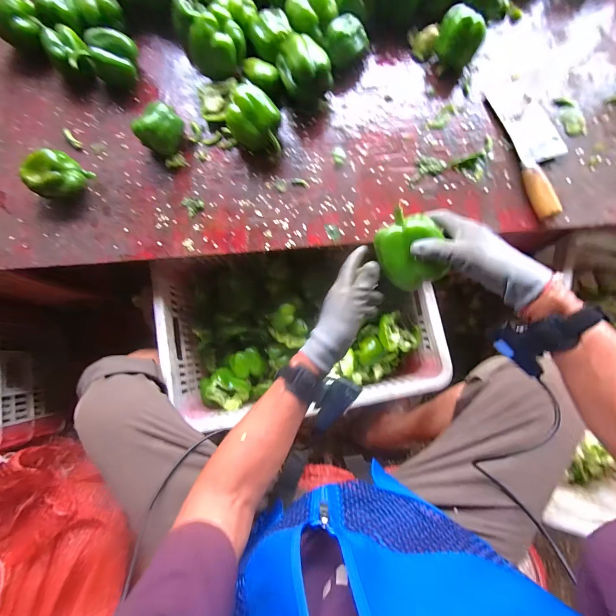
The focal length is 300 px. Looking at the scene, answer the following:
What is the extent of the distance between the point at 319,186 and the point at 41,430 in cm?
92.6

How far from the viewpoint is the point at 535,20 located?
55.6cm

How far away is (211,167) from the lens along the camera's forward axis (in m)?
0.540

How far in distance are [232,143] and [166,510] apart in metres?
0.581

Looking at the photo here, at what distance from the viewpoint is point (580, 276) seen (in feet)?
2.293

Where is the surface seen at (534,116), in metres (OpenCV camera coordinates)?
(0.396, -0.335, 0.526)

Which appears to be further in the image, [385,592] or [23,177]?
[23,177]

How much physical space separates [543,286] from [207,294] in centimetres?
58.2

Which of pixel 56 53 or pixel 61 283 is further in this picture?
pixel 61 283

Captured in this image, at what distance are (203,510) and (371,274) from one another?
309mm

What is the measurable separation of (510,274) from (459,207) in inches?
8.89

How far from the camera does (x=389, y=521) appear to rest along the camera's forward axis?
273mm

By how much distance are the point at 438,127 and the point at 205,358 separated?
652 millimetres

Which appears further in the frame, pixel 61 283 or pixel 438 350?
pixel 61 283

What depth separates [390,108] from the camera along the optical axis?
538mm

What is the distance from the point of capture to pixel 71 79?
22.28 inches

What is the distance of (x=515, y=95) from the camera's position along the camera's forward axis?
53.5cm

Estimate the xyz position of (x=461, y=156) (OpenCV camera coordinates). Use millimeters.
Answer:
(260, -255, 508)

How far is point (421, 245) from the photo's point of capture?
35.9 centimetres

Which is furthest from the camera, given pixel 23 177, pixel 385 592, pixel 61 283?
pixel 61 283

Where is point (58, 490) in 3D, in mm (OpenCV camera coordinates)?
(-626, 458, 753)

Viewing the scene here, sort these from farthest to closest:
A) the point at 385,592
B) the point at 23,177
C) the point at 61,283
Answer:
the point at 61,283 > the point at 23,177 > the point at 385,592

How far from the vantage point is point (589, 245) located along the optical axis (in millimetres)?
617
